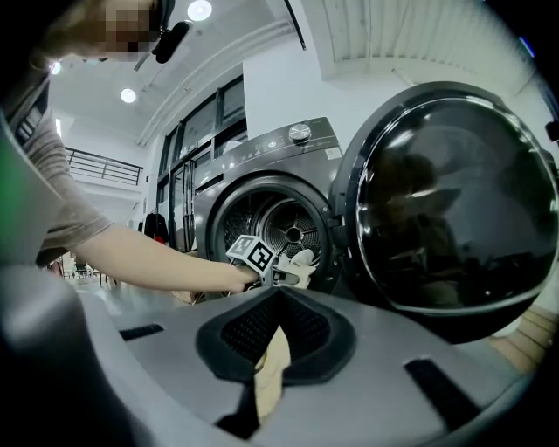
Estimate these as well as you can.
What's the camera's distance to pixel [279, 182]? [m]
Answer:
Around 0.380 m.
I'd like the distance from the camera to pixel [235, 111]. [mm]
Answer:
Close to 2240 mm.
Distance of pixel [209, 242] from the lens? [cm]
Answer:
It's about 46.6 cm away.
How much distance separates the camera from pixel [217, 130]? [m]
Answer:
2.116 m from the camera.
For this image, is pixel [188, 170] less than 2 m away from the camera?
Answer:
No
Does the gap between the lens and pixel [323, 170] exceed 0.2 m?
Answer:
Yes
